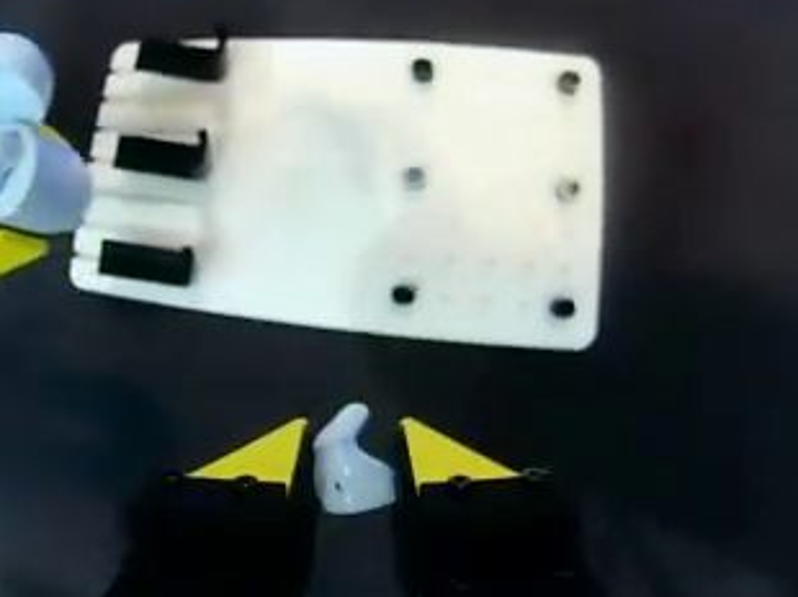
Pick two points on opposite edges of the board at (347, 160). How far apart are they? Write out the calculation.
True span: about 15.7 cm
Endpoints: (333, 328), (357, 43)
Span in pixels = sqrt((357 - 333)^2 + (328 - 43)^2) = 286 px
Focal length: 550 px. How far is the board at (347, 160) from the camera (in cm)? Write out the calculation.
Depth = focal length * true span / span in pixels = 550 * 15.7 / 286 = 30.2 cm
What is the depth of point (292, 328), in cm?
28.0
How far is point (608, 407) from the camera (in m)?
0.26
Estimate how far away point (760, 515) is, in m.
0.23
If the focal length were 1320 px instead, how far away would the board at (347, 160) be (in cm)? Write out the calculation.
Depth = focal length * true span / span in pixels = 1320 * 15.7 / 286 = 72.5 cm
